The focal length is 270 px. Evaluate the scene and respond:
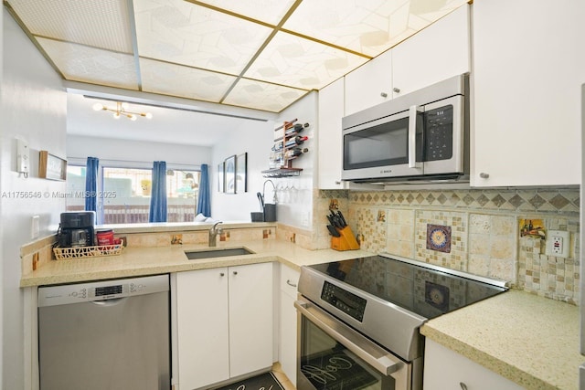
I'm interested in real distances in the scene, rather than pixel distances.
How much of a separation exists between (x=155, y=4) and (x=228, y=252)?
5.67 ft

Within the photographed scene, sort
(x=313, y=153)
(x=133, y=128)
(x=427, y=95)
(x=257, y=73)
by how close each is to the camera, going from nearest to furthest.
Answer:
(x=427, y=95), (x=257, y=73), (x=313, y=153), (x=133, y=128)

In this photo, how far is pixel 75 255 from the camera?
5.69 ft

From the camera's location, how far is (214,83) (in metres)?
1.89

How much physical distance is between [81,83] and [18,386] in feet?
5.83

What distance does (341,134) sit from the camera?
1761mm

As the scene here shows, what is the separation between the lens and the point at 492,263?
1287 millimetres

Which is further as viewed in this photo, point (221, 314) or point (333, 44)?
point (221, 314)

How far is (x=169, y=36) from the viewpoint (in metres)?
1.33

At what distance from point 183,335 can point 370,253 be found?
52.2 inches

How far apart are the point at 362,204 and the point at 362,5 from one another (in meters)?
1.30

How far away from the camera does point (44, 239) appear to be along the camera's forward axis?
159 cm

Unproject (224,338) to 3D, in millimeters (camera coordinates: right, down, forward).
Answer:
(-438, 923, 1760)

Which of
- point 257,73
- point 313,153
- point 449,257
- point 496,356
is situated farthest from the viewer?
point 313,153

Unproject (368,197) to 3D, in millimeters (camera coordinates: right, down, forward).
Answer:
(561, 20, 2012)

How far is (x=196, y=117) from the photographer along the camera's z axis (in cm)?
371

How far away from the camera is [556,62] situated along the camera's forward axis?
83 centimetres

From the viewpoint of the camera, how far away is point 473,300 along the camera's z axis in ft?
3.61

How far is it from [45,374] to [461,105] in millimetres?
2314

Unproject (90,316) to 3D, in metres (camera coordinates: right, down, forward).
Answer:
(-1.07, 0.65, 1.46)

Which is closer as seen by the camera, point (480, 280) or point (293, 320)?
point (480, 280)

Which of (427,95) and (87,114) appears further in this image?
(87,114)

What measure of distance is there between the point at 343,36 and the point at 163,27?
2.77ft
